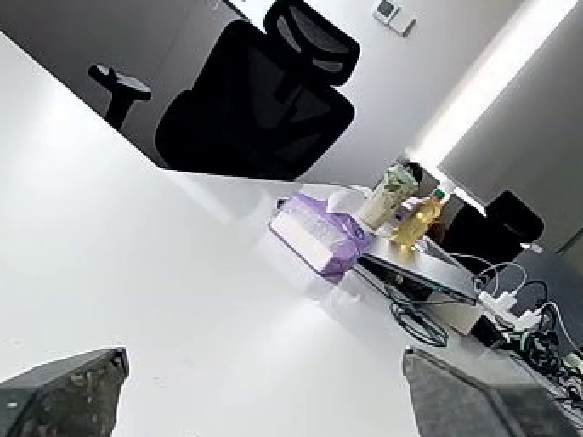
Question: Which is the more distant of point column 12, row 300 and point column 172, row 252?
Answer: point column 172, row 252

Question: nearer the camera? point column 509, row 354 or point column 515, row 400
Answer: point column 515, row 400

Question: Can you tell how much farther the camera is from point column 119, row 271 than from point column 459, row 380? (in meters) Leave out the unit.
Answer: 0.253

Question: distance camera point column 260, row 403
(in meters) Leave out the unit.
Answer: 0.300

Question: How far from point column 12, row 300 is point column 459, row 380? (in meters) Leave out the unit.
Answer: 0.228

